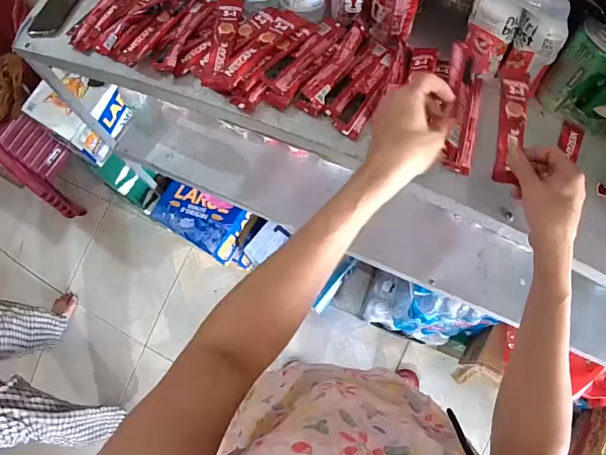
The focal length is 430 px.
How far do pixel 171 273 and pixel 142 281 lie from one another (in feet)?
0.459

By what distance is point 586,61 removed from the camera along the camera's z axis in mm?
371

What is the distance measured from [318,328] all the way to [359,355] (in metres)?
0.162

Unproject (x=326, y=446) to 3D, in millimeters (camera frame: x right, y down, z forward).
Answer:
(14, 133, 236)

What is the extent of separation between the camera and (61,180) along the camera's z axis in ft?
4.899

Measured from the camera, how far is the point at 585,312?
82.5cm

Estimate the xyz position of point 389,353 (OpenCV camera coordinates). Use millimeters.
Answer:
(286, 417, 1348)

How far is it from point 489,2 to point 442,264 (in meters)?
0.586

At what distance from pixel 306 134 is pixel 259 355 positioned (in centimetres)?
25.5

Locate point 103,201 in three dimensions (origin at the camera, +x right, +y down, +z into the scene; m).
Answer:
(-0.778, -0.110, 1.533)

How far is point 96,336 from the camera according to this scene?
146.8 centimetres

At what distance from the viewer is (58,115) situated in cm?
86.0

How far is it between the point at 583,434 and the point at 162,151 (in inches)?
60.88

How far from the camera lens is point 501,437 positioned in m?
0.337

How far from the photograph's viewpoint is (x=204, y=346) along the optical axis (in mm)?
327

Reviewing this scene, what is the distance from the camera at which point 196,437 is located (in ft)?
0.833

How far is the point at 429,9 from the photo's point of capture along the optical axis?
54.4 cm
